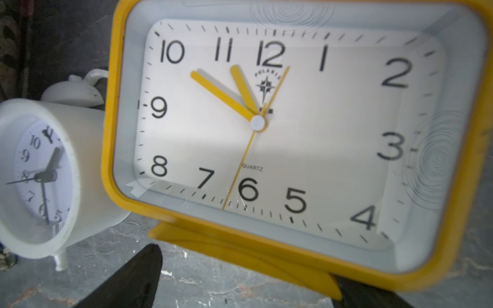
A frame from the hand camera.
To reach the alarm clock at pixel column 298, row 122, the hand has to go right.
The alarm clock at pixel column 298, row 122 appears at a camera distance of 9 cm.
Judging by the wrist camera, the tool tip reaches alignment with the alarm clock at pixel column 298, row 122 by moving up.
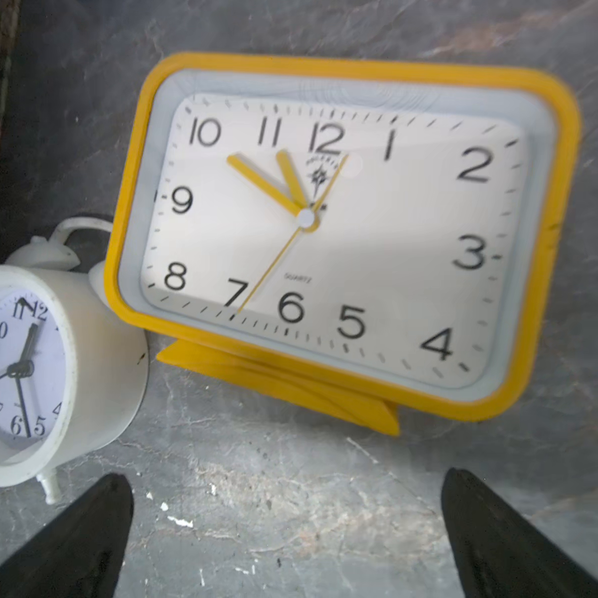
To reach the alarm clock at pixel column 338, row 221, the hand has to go right.
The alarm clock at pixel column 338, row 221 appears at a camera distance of 12 cm.
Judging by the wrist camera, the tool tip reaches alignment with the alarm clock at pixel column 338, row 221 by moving up.
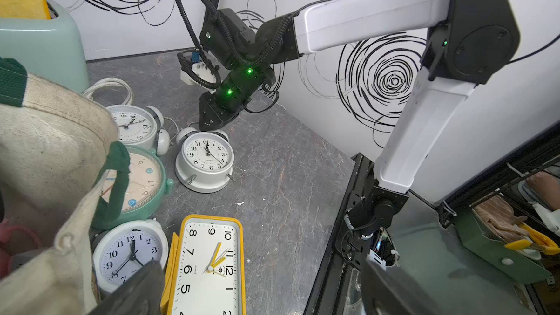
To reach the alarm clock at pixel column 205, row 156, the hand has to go left.
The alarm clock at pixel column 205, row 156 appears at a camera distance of 42 cm.
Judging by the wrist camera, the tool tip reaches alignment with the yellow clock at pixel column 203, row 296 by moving down.
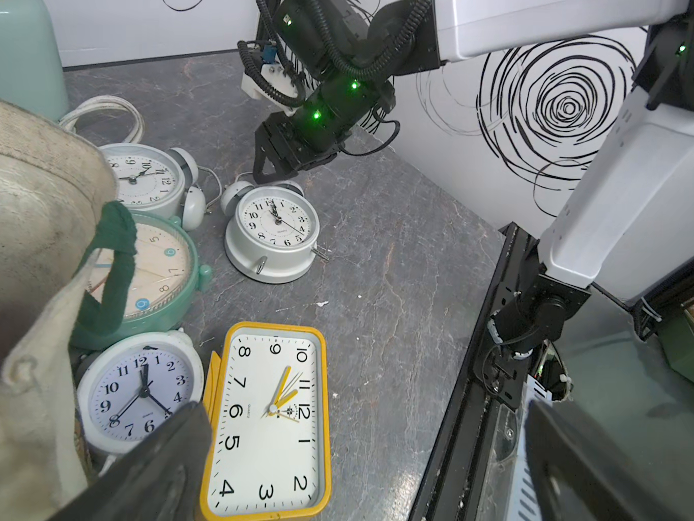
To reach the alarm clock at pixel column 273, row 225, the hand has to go left.
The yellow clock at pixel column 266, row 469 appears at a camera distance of 27 cm.
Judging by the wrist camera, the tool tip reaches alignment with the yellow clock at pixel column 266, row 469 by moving down.
